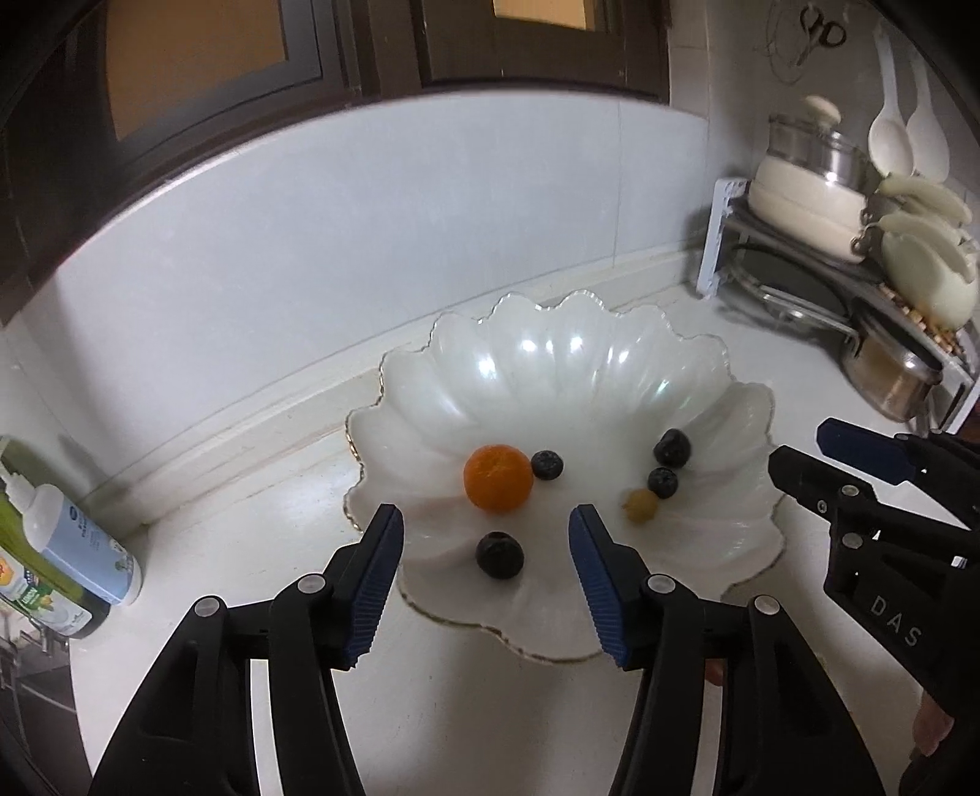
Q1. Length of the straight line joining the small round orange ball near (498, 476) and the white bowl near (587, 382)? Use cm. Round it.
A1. Approximately 13 cm

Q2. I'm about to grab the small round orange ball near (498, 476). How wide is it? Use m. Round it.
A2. Approximately 0.04 m

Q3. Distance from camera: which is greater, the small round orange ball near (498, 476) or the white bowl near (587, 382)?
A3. The white bowl

